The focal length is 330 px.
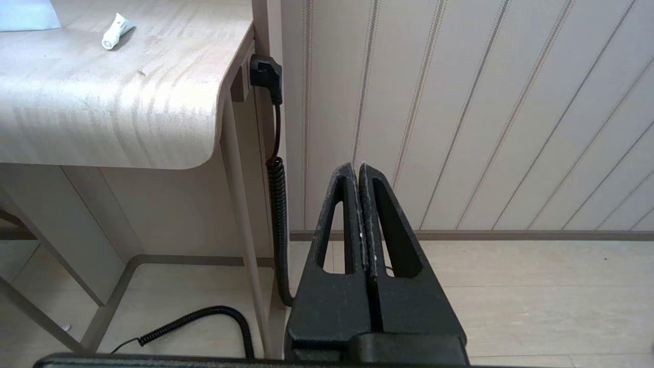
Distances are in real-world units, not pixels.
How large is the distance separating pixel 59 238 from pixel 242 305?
442mm

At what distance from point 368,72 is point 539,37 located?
1.110 ft

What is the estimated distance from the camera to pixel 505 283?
0.942 metres

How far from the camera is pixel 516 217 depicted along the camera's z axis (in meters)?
1.012

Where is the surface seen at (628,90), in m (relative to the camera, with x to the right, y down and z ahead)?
(0.660, -0.210, 0.721)

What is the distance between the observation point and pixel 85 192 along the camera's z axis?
75.6 cm

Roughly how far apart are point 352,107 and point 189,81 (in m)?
0.492

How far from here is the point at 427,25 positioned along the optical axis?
0.617m

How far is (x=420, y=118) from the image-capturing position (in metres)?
0.758

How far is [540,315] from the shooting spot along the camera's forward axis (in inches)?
34.61

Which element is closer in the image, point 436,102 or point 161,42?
point 161,42

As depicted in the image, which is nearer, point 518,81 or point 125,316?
point 518,81

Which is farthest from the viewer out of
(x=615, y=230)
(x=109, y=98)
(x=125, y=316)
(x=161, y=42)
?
(x=615, y=230)

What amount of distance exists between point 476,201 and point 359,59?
1.839ft

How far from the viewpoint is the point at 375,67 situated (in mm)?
671

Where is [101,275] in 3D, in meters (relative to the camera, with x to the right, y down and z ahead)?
(-0.577, 0.229, 0.829)

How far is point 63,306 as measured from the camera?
85.2cm

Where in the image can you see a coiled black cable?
(278, 204)
